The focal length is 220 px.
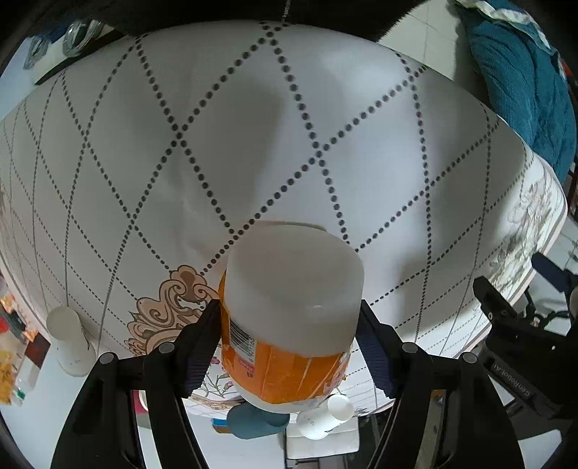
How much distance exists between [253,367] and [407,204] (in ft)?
0.364

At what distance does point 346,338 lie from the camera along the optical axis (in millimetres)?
89

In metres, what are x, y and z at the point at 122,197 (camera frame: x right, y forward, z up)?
(-0.095, 0.101, 0.027)

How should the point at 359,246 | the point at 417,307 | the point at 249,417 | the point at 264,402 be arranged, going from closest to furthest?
the point at 264,402
the point at 359,246
the point at 417,307
the point at 249,417

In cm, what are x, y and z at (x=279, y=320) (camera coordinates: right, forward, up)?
(-0.3, 8.1, -2.9)

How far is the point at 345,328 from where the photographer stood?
8.7cm

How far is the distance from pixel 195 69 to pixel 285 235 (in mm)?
89

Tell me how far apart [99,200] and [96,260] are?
2.53 inches

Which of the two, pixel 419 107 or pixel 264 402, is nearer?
pixel 419 107

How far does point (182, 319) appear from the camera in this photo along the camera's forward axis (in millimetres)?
171

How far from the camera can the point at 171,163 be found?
0.299ft

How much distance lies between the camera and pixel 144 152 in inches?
3.41

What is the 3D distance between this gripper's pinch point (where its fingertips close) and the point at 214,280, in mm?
51

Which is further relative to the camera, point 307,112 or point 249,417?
point 249,417

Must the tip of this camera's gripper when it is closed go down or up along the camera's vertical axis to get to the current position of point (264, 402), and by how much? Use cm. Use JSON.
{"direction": "down", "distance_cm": 4.5}

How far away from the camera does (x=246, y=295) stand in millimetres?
85

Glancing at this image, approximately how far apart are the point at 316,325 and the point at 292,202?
0.187 feet

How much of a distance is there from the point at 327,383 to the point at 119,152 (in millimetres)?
159

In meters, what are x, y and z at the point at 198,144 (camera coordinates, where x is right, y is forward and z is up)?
(-0.039, 0.087, 0.045)

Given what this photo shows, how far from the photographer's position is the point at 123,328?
7.84 inches

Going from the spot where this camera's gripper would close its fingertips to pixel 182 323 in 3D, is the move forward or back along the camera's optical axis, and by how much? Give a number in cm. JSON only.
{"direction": "forward", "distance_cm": 4.6}

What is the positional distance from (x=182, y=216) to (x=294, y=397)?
0.110 meters

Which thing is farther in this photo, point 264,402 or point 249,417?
point 249,417

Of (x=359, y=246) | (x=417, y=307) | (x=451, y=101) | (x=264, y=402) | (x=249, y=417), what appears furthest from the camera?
(x=249, y=417)

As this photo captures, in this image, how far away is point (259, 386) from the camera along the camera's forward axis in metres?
0.091

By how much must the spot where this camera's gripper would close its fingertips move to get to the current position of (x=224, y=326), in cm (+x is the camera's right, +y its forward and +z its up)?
(-3.0, -3.2, -0.2)

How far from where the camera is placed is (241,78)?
0.069 metres
